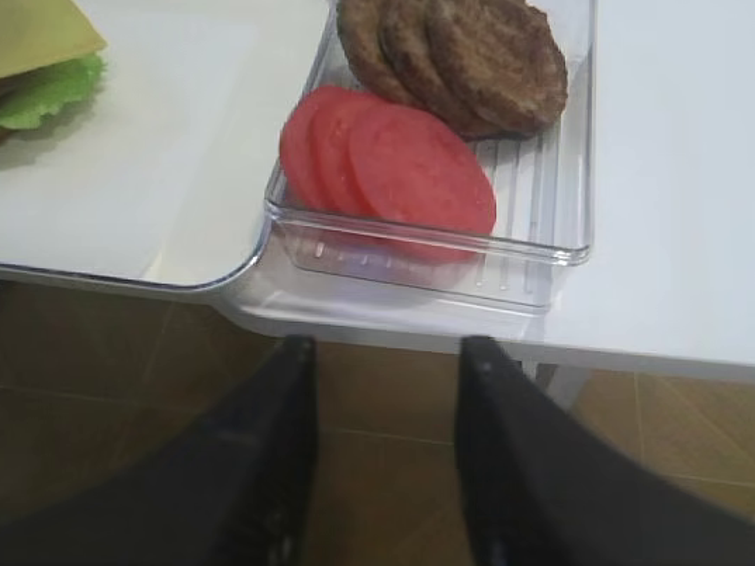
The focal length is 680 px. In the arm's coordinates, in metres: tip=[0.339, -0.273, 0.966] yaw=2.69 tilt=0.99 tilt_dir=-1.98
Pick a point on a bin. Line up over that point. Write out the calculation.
Bin: pixel (541, 232)
Where the gripper would land: (411, 557)
Offset right in the image: about 0.066 m
Offset up in the image: about 0.145 m
Image right, in the arm's axes = (cos(yaw), sin(yaw)) = (cos(2.69), sin(2.69)) = (-0.900, 0.436)
Image up, in the arm's axes = (-sin(yaw), cos(yaw)) = (-0.436, -0.900)
Move = offset right * image right + offset up * image up = 0.066 * (-0.900, 0.436) + 0.145 * (-0.436, -0.900) = (-0.123, -0.102) m
New position = tip + move = (0.339, -0.273) + (-0.123, -0.102) = (0.216, -0.375) m
Distance to move = sqrt((-0.123)^2 + (-0.102)^2) = 0.160 m
Lined up to begin with (within 0.02 m)? 0.160 >= 0.02, so no
